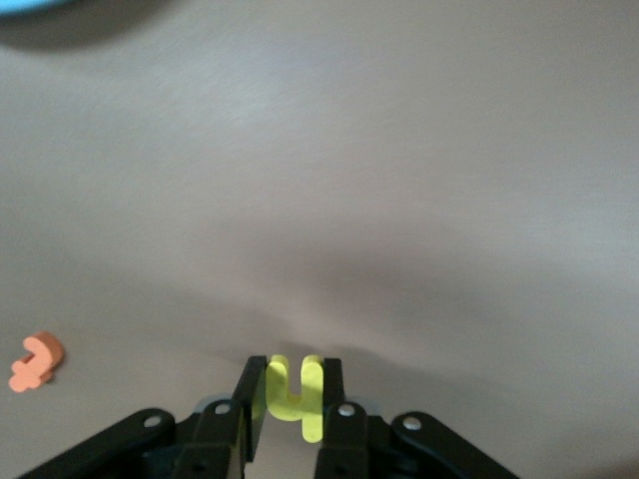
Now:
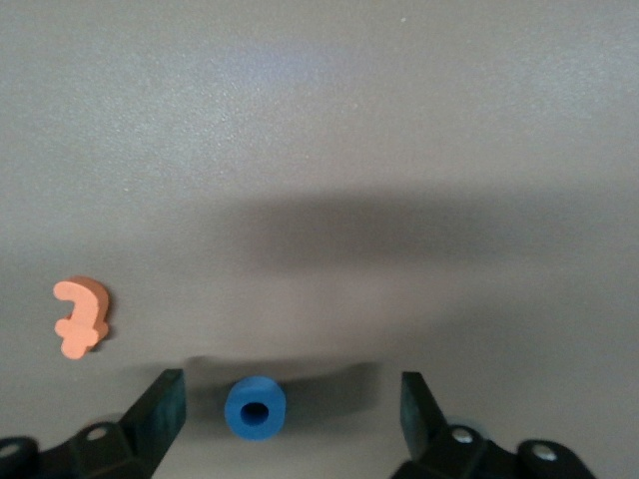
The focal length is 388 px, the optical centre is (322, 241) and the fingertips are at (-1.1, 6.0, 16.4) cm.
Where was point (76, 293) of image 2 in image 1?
[38, 348]
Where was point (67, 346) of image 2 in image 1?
[14, 381]
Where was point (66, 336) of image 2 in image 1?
[17, 374]
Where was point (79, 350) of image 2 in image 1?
[22, 386]
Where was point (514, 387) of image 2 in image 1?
out of view
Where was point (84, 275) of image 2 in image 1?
[51, 334]
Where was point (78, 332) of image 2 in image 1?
[27, 374]
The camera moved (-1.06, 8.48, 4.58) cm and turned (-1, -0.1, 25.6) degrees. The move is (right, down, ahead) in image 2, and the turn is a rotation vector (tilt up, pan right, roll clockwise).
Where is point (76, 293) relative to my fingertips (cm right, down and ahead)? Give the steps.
Match in image 1: (38, 348)
Lens distortion: small
Without the rotation = (38, 348) rotated by (1, 0.1, -25.6) degrees = (113, 452)
Shift in y = 452 - 293 = 159 px
Pixels from centre = 452 - 241 = 211 px
Depth = (focal length · move down - pixels from centre · move ahead) / shift = (388 · 8.48 - 211 · 4.58) / 159 = (3290.24 - 966.38) / 159 = 2323.86 / 159 = 14.6 cm
Right of the camera = (x - centre x) · depth / focal length = (76 - 322) · 14.6 / 388 = -9.3 cm
Down from the camera = (y - centre y) · depth / focal length = (293 - 241) · 14.6 / 388 = 2.0 cm
From the fingertips = (right, down, depth) - fingertips = (-9.3, 2.0, 14.6) - (-1.1, 6.0, 16.4) = (-8.2, -4.0, -1.8) cm
Between the fingers? no
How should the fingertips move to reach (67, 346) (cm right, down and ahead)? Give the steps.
Match in image 1: (14, 381)
Lens distortion: small
Without the rotation = (14, 381) rotated by (1, 0.1, -25.6) degrees = (106, 491)
Shift in y = 491 - 346 = 145 px
Pixels from centre = 491 - 241 = 250 px
Depth = (focal length · move down - pixels from centre · move ahead) / shift = (388 · 8.48 - 250 · 4.58) / 145 = (3290.24 - 1145) / 145 = 2145.24 / 145 = 14.8 cm
Right of the camera = (x - centre x) · depth / focal length = (67 - 322) · 14.8 / 388 = -9.7 cm
Down from the camera = (y - centre y) · depth / focal length = (346 - 241) · 14.8 / 388 = 4.0 cm
From the fingertips = (right, down, depth) - fingertips = (-9.7, 4.0, 14.8) - (-1.1, 6.0, 16.4) = (-8.6, -2.0, -1.6) cm
Between the fingers? no
